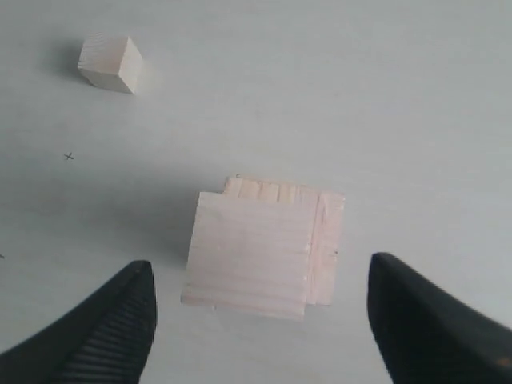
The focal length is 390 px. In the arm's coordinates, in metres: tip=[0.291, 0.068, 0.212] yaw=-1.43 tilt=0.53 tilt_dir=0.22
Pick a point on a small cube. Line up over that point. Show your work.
Small cube: at (110, 62)
Where the gripper would land: (260, 276)
Gap right in the image ~ -0.136 m
Gap up in the image ~ 0.169 m
Image right, in the arm's axes = (cos(yaw), sin(yaw)) = (cos(-1.43), sin(-1.43)) = (0.140, -0.990)
Image up, in the arm's axes = (-sin(yaw), cos(yaw)) = (0.990, 0.140)
Move = gap right * image right + gap up * image up = -0.136 * (0.140, -0.990) + 0.169 * (0.990, 0.140) = (0.148, 0.158) m
Target = tip + move = (0.291, 0.068) + (0.148, 0.158) = (0.439, 0.226) m
Length of the move = sqrt(0.148**2 + 0.158**2) = 0.216 m
Lined up to begin with (within 0.02 m)? 0.216 >= 0.02, so no
